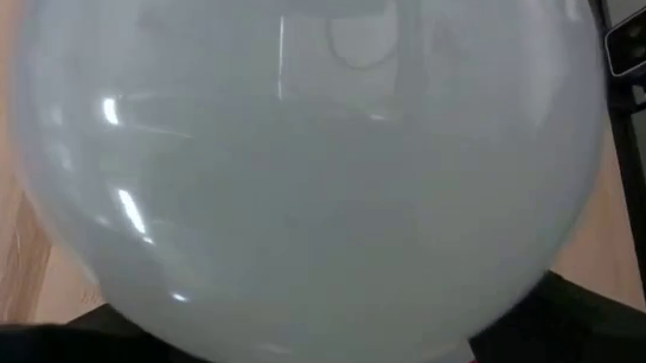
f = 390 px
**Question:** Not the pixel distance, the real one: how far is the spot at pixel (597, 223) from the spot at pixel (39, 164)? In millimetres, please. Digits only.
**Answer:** 336

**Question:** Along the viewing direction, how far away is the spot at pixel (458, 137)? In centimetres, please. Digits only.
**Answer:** 6.1

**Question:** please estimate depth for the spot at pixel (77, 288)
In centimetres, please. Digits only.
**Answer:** 20.7

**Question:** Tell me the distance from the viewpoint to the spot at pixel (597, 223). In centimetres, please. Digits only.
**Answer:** 28.5

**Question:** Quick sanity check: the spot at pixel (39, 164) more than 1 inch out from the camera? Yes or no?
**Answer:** Yes.

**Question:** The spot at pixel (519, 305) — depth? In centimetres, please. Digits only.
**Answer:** 7.3

